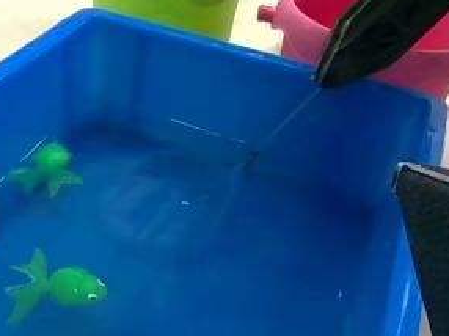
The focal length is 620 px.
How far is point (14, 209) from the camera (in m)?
0.306
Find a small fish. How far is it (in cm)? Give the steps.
Position in the image: (69, 284)
Edges: (5, 291), (85, 270)
Size in pixels = √((85 − 5)² + (291 − 270)²) = 83 px
Physical size ≈ 3.5 cm
Depth = focal length × physical size / size in pixels = 620 × 3.5 / 83 = 26.1 cm
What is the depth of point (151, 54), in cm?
31.8
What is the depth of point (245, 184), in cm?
33.2
